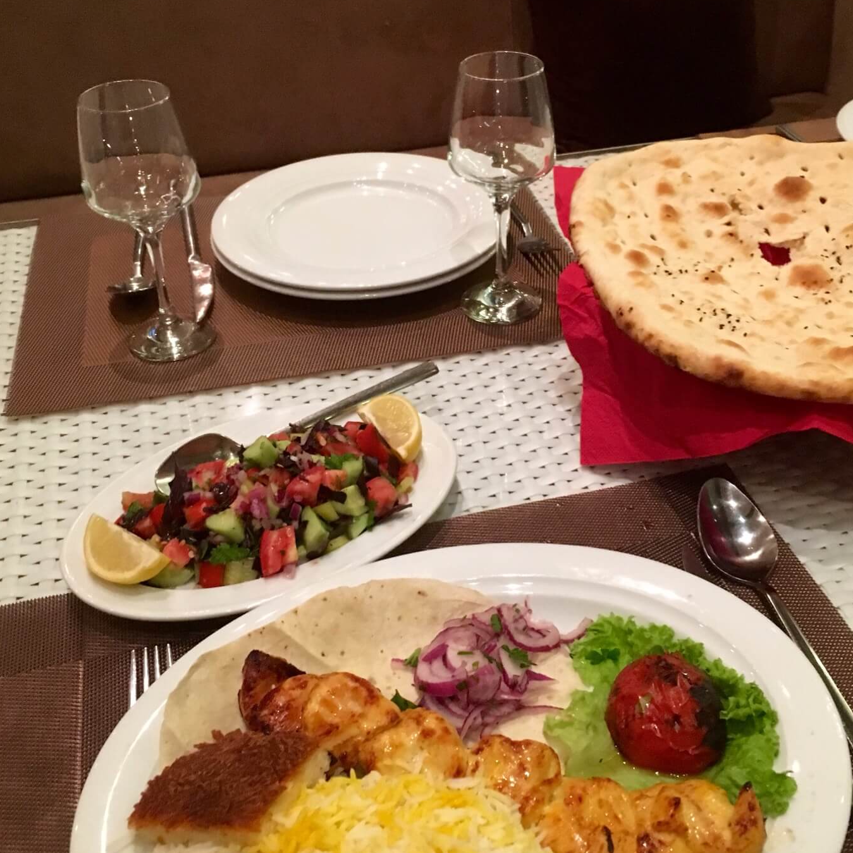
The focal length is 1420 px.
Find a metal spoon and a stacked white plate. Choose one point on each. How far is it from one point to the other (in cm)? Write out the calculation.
Metal spoon: at (754, 567), depth ≈ 77.9 cm
Stacked white plate: at (353, 226), depth ≈ 115.3 cm
Gap across the image ≈ 33.5 cm
Depth gap = 115.3 − 77.9 = 37.4 cm
Straight-line distance = √(gap across the image² + depth gap²) = √(33.5² + 37.4²) = 50.2 cm
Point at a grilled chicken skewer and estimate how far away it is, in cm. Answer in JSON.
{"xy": [515, 771], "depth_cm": 66.1}
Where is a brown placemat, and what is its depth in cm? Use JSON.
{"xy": [240, 320], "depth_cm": 105.3}
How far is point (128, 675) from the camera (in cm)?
74.7
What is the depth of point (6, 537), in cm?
84.8
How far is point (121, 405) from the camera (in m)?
0.961
